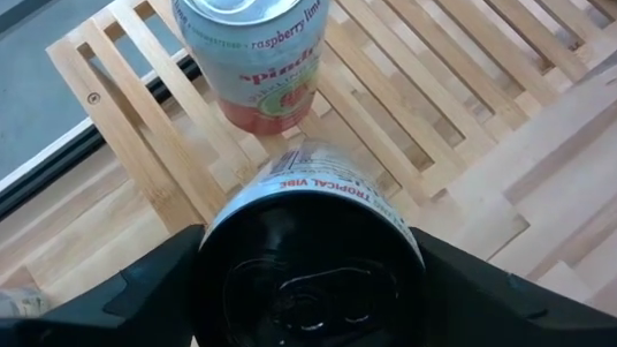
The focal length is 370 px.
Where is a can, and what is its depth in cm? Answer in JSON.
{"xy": [306, 291], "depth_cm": 8.6}
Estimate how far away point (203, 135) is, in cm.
25.5
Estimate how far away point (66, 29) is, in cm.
141.7
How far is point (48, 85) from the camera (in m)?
1.371
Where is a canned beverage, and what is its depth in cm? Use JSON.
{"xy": [250, 10], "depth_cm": 13.3}
